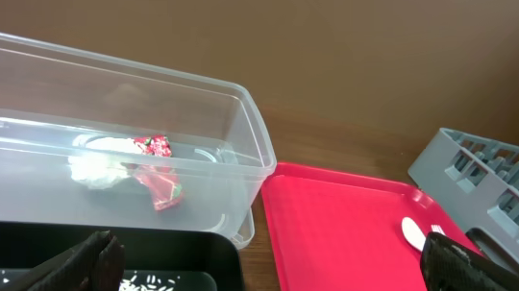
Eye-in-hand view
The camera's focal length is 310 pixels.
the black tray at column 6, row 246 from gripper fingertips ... 22.9 cm
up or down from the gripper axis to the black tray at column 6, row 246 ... down
